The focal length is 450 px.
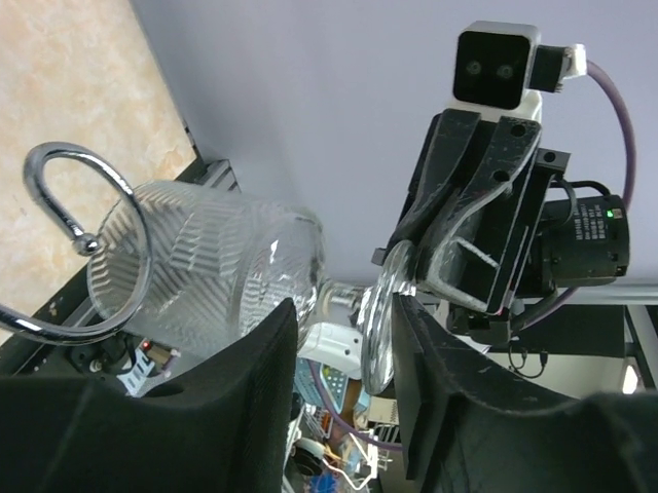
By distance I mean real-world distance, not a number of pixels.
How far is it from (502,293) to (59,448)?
216 millimetres

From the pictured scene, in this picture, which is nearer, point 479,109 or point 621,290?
point 479,109

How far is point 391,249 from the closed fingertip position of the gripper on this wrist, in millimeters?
30

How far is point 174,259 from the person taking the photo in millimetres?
146

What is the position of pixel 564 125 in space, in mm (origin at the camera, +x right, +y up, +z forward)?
(321, 164, 585)

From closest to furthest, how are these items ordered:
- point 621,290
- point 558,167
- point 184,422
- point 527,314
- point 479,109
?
point 184,422
point 558,167
point 479,109
point 527,314
point 621,290

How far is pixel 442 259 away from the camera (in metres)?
0.173

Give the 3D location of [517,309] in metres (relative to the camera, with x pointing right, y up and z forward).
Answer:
(0.149, -0.050, 0.342)

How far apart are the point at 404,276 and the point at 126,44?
1.869 feet

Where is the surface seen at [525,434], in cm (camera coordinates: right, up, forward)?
(2.1, -2.0, 4.6)

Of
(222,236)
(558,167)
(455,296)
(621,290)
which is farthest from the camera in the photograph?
(621,290)

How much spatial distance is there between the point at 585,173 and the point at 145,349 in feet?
2.131

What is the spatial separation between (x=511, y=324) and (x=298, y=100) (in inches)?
18.91

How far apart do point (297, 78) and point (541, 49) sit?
473mm

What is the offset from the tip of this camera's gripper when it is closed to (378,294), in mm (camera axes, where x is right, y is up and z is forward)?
(10, 3, 0)

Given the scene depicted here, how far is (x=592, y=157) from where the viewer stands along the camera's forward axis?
1.965 ft

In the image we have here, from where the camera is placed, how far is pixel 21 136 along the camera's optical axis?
0.442 metres

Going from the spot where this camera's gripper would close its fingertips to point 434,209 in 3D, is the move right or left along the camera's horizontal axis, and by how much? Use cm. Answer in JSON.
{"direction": "right", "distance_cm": 3.8}

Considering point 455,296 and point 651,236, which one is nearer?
point 455,296

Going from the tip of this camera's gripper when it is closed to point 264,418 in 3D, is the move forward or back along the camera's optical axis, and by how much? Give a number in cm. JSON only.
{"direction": "back", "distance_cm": 6.3}

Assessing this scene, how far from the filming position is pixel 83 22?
512mm

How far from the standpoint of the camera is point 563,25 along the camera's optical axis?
51.8 cm

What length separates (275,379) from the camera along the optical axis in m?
0.098

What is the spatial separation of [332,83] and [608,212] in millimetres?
460

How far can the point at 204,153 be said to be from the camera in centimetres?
77.8

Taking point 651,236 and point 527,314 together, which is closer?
point 527,314

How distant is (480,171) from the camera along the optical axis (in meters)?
0.210
